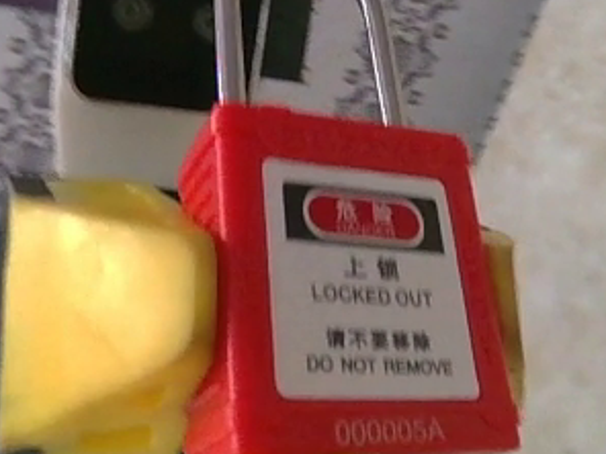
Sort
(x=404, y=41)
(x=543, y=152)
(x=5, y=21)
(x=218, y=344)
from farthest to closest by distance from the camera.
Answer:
(x=404, y=41)
(x=5, y=21)
(x=543, y=152)
(x=218, y=344)

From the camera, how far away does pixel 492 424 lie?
0.329 feet

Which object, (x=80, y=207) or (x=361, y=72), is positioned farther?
(x=361, y=72)

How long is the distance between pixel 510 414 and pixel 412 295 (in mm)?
19

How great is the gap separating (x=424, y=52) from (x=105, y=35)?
54.6 centimetres

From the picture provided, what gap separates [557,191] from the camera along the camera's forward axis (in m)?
0.506

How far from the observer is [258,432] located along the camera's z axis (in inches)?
3.51

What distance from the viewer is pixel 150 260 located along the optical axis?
97mm

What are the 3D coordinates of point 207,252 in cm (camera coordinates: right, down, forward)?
(-1.1, 0.3, 9.5)

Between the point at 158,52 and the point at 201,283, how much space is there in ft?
0.304

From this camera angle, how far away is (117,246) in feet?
0.328

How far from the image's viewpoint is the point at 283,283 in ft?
0.314

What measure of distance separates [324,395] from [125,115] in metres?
0.103

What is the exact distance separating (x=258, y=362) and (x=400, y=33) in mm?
617

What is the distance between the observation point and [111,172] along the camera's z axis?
0.181m

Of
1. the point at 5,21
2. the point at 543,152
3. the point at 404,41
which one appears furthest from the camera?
the point at 404,41

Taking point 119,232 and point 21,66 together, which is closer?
point 119,232

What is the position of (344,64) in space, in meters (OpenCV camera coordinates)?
(0.035, -0.138, 0.679)

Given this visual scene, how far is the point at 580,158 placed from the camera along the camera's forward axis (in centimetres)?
49.3

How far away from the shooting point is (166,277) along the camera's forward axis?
0.095 meters

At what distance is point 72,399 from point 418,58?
62.0cm

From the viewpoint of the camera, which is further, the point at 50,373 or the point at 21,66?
the point at 21,66

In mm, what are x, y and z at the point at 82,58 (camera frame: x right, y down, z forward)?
(-46, -36, 168)
